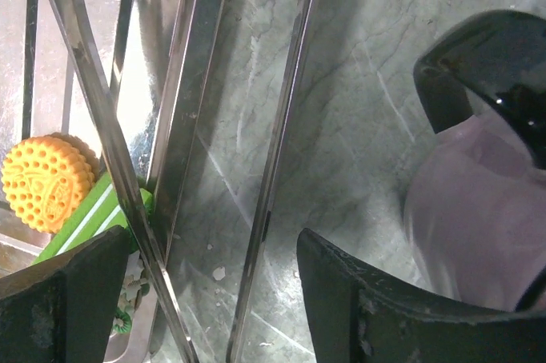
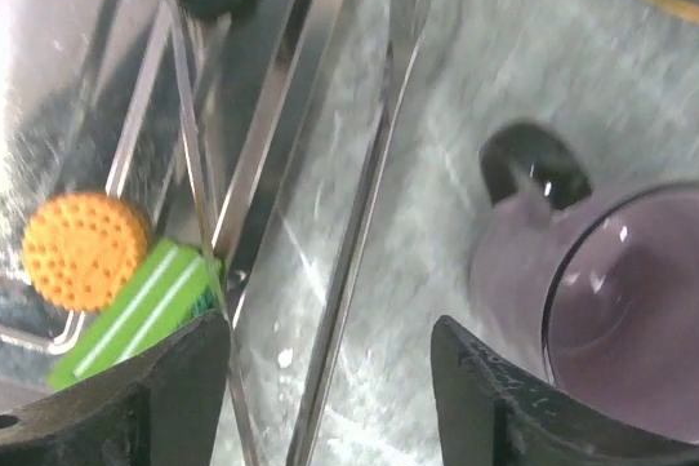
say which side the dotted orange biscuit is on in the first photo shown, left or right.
left
